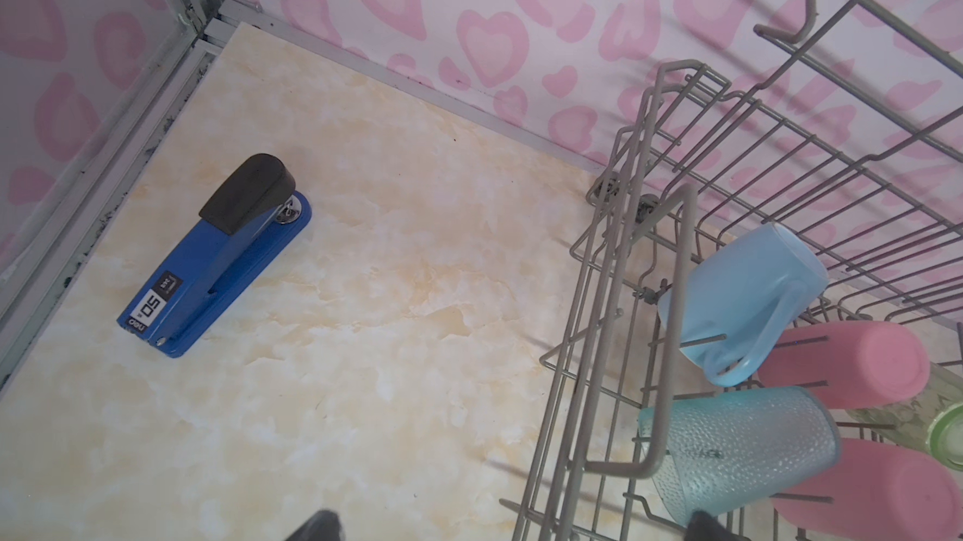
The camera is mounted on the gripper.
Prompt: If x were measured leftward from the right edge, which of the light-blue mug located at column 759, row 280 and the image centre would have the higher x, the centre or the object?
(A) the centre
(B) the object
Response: (A)

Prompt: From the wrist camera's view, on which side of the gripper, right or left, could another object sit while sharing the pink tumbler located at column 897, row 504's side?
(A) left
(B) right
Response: (B)

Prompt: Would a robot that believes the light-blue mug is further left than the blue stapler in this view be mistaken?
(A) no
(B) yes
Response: (B)

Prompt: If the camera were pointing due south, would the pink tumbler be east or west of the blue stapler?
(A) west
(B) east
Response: (A)

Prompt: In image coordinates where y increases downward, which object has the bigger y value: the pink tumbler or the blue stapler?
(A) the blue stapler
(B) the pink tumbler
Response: (B)

